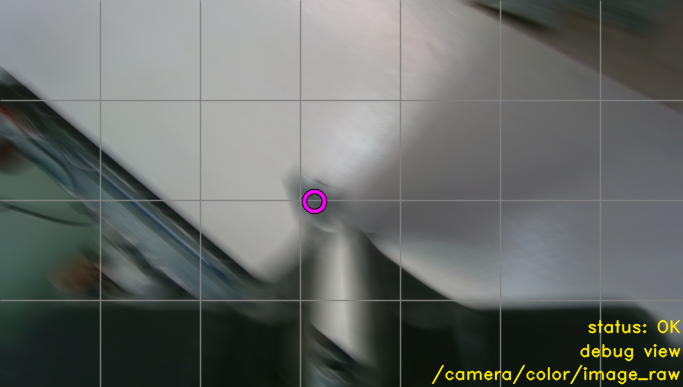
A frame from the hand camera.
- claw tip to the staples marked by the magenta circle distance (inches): 0.7
